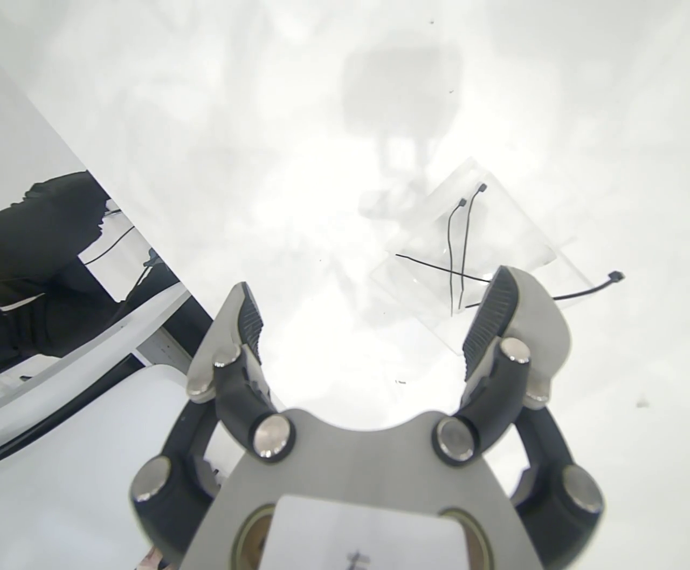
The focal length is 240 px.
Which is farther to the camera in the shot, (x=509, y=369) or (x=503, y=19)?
(x=503, y=19)

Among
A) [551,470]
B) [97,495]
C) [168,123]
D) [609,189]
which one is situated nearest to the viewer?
[551,470]

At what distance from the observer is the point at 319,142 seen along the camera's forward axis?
0.172 m

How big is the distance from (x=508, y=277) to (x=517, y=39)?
0.126 metres

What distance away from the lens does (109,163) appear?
0.733 ft

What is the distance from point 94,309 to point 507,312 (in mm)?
1124

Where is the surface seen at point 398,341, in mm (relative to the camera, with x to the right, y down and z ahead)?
(33, 75, 243)

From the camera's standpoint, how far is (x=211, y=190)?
213 millimetres

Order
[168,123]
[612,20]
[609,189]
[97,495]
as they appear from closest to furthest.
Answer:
1. [612,20]
2. [609,189]
3. [168,123]
4. [97,495]

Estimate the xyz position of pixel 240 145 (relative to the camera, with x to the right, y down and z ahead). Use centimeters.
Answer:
(-9.8, -9.5, 18.7)

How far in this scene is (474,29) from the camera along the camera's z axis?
4.96 inches

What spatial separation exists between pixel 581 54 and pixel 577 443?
0.327m

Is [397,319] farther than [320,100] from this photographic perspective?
Yes

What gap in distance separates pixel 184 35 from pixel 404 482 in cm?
26.1

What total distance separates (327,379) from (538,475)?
0.896 feet

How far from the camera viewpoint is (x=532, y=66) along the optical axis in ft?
0.416

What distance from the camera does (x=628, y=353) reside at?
0.184 metres

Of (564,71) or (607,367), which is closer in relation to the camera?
(564,71)

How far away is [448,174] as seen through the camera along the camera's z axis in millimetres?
160

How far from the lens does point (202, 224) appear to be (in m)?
0.234

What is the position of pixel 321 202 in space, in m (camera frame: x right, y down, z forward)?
(-0.036, -0.052, 0.193)

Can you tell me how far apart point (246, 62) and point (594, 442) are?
438 mm

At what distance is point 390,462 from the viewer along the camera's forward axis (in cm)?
5.2
